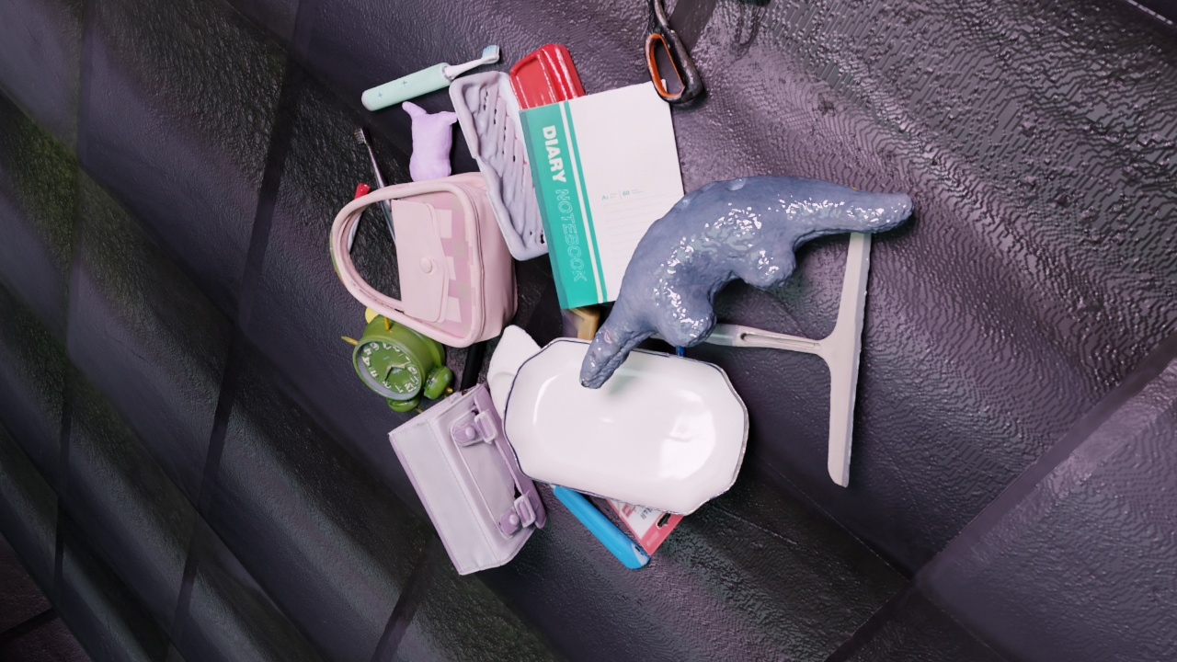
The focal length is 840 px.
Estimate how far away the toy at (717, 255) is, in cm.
78.9
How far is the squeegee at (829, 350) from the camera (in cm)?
83.6
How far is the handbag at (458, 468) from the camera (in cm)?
104.4
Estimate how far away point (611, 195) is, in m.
0.849
